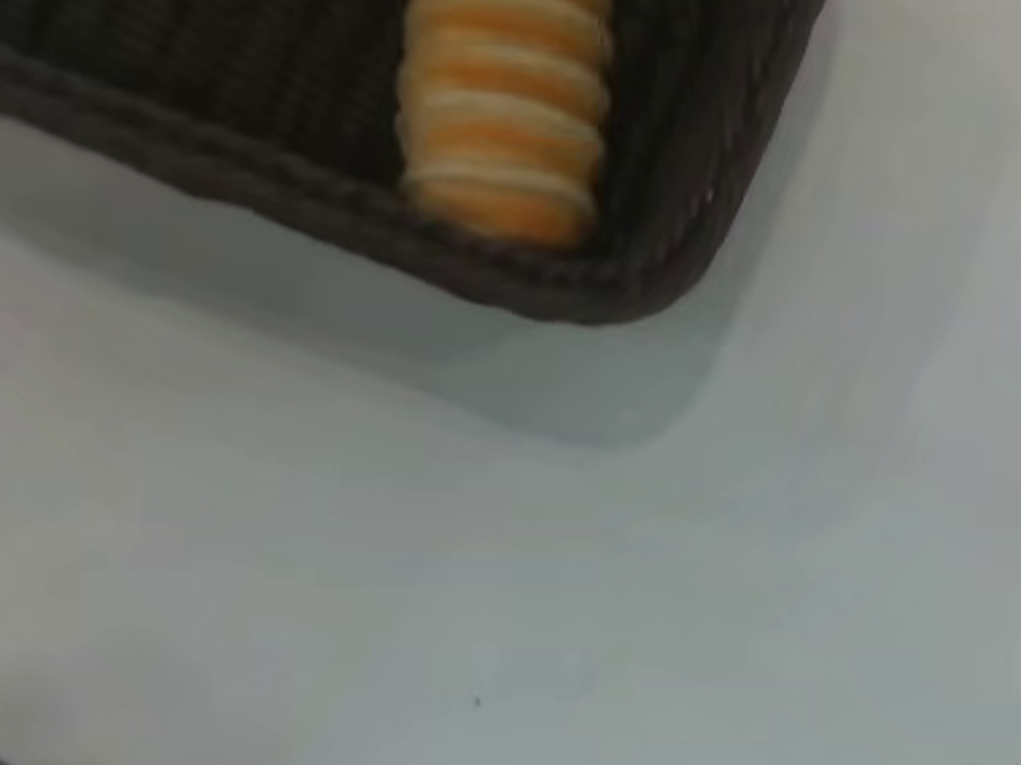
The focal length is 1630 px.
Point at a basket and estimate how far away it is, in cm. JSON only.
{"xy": [664, 197], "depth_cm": 45.2}
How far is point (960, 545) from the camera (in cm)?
51.2
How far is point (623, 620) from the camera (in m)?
0.50
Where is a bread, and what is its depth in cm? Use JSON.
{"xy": [510, 90], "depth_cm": 48.0}
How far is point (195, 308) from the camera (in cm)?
52.4
